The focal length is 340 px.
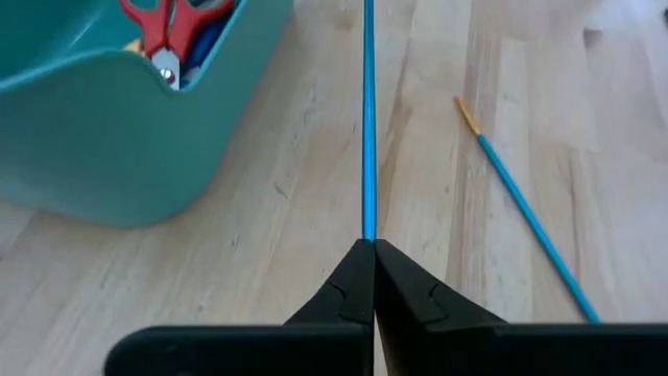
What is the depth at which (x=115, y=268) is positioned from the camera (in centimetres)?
17.8

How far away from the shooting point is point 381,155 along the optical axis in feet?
0.71

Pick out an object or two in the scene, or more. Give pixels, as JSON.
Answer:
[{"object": "thin blue paintbrush", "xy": [367, 115]}]

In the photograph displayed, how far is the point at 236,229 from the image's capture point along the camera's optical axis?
0.625 feet

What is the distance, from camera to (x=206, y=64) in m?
0.14

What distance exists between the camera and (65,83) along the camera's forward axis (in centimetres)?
9.1

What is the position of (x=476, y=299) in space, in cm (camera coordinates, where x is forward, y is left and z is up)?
(17.7, -7.4, -5.7)

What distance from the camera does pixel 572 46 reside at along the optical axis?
0.889ft

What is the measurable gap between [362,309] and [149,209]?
0.15 meters

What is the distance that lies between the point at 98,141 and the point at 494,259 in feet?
0.63

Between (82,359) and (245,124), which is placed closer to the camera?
(82,359)

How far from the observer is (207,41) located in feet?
0.78

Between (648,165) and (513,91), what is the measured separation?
0.322 feet

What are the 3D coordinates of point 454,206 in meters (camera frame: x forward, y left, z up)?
(0.202, -0.070, -0.009)

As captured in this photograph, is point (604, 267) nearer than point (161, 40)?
Yes

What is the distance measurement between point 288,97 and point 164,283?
14.1cm

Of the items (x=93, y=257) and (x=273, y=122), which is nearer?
(x=93, y=257)

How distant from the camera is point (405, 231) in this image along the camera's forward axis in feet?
0.64
